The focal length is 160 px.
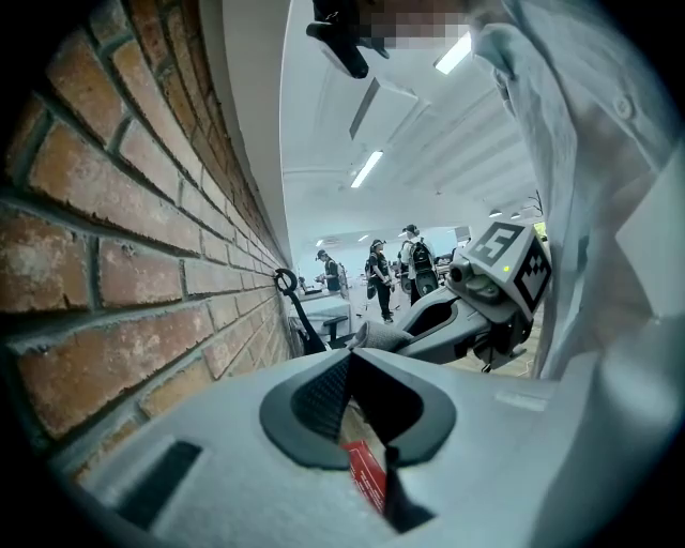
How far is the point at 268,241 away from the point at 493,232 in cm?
115.4

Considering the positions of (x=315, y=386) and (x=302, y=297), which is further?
(x=302, y=297)

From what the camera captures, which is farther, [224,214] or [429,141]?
[429,141]

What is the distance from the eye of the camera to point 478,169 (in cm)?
315.0

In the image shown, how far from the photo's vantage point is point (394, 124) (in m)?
1.681

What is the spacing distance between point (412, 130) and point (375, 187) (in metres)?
1.840

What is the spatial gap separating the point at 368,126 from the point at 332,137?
66.3 cm

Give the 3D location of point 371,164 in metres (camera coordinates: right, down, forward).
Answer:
(0.471, -1.991, 2.628)

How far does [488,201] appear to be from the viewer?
173.65 inches

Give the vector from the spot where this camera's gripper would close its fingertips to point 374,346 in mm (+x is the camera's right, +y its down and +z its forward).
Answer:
(18, 16, 33)

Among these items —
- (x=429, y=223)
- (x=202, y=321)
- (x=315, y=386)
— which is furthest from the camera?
(x=429, y=223)

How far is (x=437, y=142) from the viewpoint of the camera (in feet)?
8.270

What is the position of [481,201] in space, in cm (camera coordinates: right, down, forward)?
(476.2, -250.5, 446.3)

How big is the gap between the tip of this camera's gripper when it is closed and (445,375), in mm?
61

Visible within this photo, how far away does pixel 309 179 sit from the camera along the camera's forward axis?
9.414 ft

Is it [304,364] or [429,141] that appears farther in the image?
[429,141]

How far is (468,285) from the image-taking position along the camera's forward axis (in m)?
0.146

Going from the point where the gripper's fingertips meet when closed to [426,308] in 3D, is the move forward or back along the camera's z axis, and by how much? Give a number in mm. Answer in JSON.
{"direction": "forward", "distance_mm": 74}

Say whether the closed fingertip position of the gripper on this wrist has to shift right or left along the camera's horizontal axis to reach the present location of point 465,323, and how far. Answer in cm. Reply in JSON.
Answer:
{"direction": "right", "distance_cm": 10.5}

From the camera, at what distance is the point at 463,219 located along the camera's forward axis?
15.165 feet

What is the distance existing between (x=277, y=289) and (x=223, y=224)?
33.79 inches

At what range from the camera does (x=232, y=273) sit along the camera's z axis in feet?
1.103

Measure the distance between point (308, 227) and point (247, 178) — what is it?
356.1cm

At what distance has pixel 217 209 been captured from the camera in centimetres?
28.0

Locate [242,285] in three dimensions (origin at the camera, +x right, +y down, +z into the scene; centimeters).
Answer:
(-27.9, 3.4, 39.0)

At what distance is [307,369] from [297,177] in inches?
131.20

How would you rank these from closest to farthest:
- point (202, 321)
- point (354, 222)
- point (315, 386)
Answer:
1. point (315, 386)
2. point (202, 321)
3. point (354, 222)
